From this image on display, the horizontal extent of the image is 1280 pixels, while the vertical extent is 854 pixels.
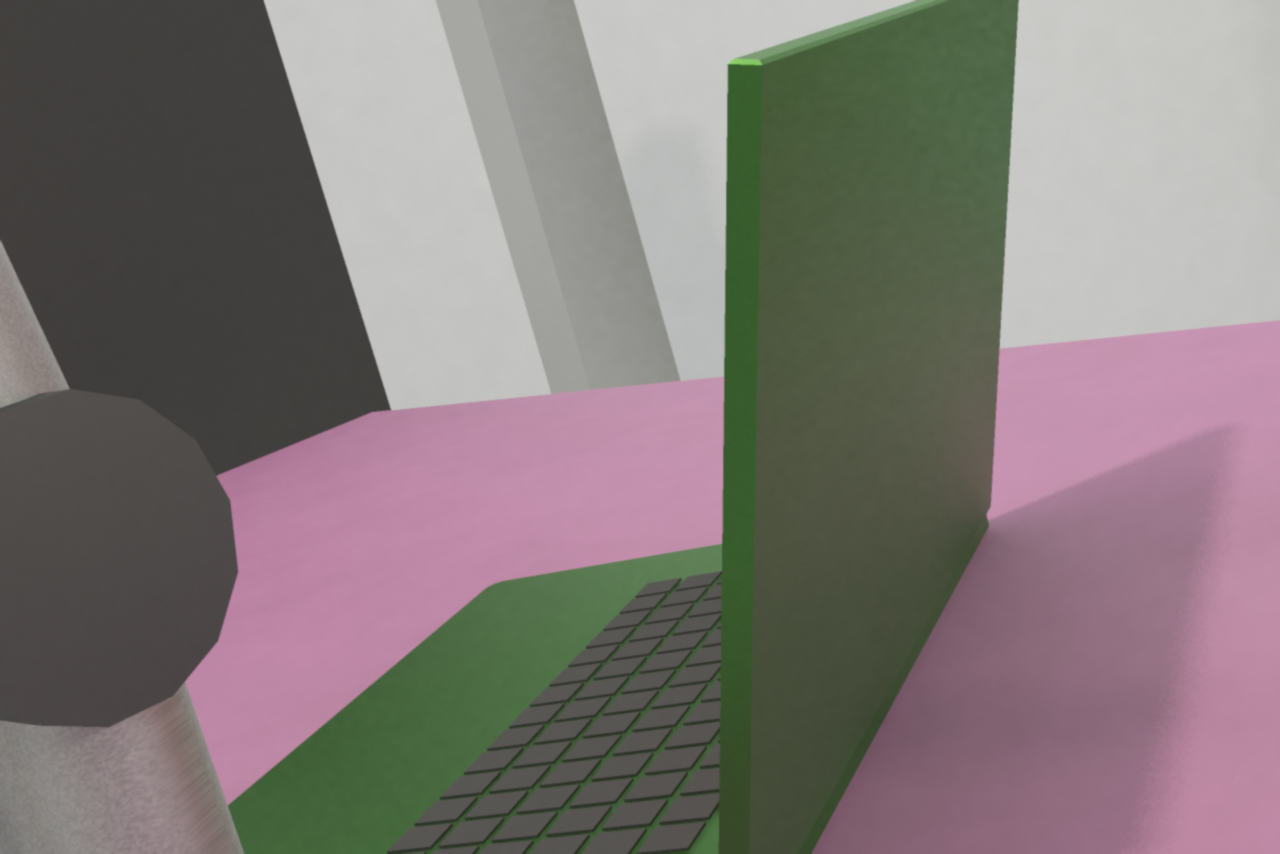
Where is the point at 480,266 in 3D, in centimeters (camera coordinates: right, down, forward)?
(-30.6, -30.8, 359.1)

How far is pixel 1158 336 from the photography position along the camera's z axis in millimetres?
1066

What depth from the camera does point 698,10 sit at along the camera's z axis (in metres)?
3.370

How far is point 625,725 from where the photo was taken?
0.643 m

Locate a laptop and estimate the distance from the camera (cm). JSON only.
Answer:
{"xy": [808, 513], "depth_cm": 49.2}

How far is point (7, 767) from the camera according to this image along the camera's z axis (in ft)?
1.323

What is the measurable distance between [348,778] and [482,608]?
0.186 metres

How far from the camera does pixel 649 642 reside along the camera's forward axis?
72.7cm

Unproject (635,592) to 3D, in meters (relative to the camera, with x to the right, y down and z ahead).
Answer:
(-0.002, 0.071, 0.805)

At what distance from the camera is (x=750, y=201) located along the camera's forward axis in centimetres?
42.2

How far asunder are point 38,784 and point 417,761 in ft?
0.900

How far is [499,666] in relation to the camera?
0.755 m

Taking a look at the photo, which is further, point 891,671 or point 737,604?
point 891,671

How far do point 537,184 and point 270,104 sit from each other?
0.482 m

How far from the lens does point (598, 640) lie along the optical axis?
2.456 ft

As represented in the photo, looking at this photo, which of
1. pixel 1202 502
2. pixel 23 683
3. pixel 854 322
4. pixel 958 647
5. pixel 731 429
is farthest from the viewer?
pixel 1202 502

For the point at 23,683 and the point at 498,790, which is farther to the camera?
the point at 498,790

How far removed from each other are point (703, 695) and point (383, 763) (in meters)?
0.121
